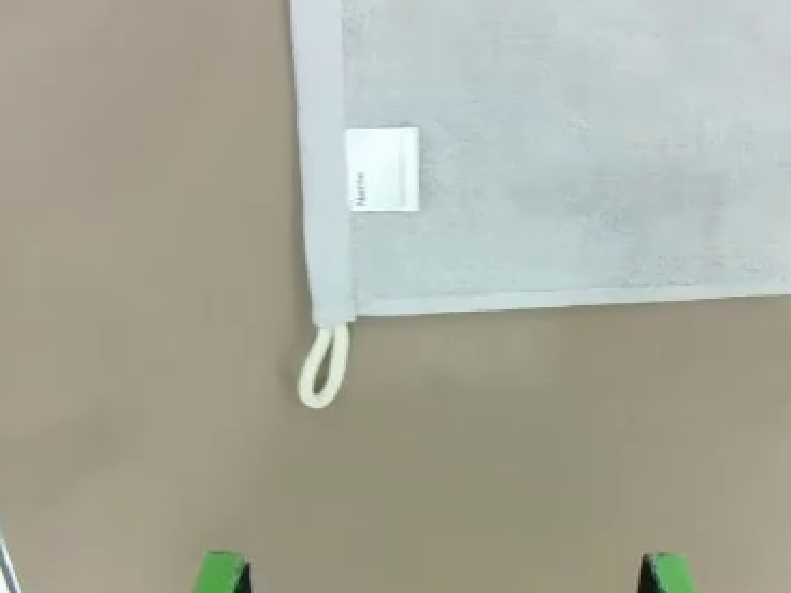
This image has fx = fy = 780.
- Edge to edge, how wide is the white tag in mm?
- 26mm
